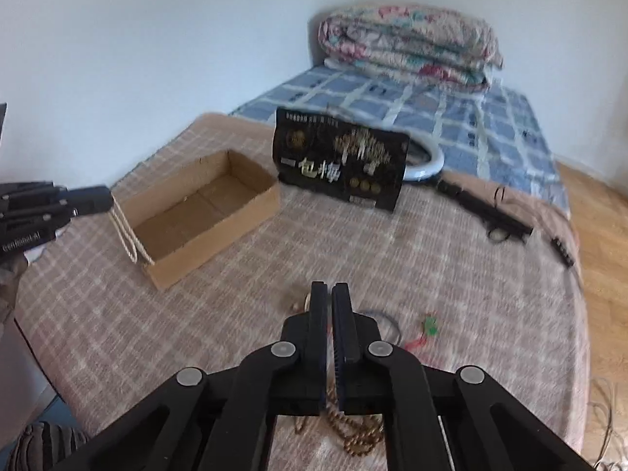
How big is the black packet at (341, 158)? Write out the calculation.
Real size ≈ 24.0 cm
Opposite edges: (272, 142), (403, 174)
Size in the image = √((403 - 272)² + (174 - 142)²) = 135 px
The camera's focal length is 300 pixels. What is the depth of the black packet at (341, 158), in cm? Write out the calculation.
Distance = focal length · real size / size in the image = 300 · 24.0 / 135 = 53.3 cm
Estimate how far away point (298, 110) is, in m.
0.494
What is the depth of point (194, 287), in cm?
40.1
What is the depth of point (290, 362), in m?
0.073
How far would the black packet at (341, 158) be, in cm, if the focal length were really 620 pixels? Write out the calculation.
Distance = focal length · real size / size in the image = 620 · 24.0 / 135 = 110.2 cm
